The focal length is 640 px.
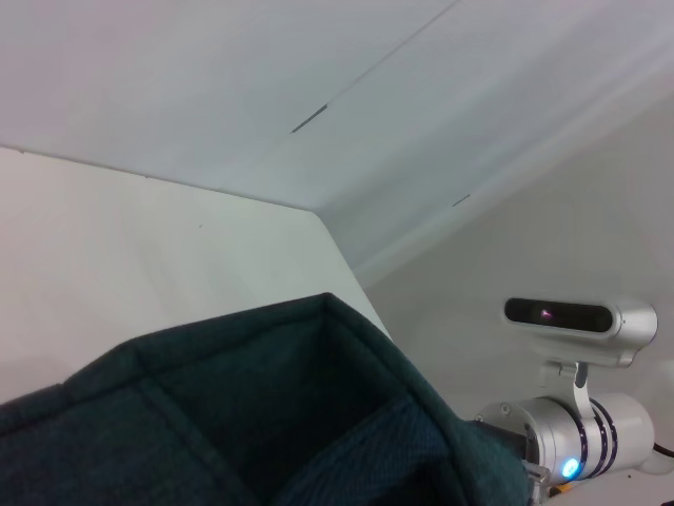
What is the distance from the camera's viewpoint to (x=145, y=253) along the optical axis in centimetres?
49.6

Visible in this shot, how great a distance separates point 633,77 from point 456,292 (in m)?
0.720

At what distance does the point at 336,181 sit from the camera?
0.835 metres

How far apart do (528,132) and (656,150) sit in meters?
0.585

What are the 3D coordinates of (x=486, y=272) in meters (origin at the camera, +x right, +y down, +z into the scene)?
(0.404, 0.042, 1.671)

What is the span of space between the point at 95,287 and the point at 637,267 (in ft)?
4.705

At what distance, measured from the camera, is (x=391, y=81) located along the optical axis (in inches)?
25.41

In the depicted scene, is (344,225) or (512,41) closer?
(512,41)

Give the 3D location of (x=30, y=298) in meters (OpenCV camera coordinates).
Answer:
(-0.172, 0.024, 0.371)

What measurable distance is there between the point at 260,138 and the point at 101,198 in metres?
0.175

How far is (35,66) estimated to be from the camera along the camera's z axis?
1.242 ft

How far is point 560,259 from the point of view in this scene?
1607 millimetres

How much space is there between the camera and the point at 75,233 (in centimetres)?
43.8

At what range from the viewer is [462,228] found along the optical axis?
5.524 ft

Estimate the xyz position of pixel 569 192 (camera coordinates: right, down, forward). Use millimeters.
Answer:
(588, -158, 1594)

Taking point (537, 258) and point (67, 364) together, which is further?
point (537, 258)

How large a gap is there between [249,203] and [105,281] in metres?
0.298

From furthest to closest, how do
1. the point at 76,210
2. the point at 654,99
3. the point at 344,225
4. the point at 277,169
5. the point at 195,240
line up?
the point at 654,99 > the point at 344,225 > the point at 277,169 > the point at 195,240 > the point at 76,210

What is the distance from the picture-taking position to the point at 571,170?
1590 mm

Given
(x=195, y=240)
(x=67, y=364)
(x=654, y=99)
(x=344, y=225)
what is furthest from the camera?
(x=654, y=99)

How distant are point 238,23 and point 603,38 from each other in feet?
2.013

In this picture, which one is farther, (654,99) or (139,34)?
(654,99)

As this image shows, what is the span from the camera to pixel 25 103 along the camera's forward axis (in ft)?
1.318
